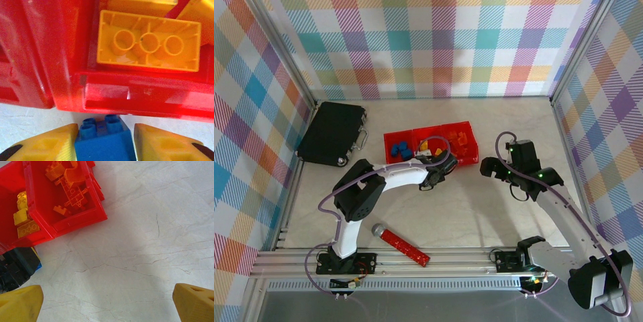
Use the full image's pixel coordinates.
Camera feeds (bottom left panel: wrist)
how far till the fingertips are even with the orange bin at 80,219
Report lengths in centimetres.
Around 16.7 centimetres

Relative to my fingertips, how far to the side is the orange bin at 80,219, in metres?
0.048 metres left

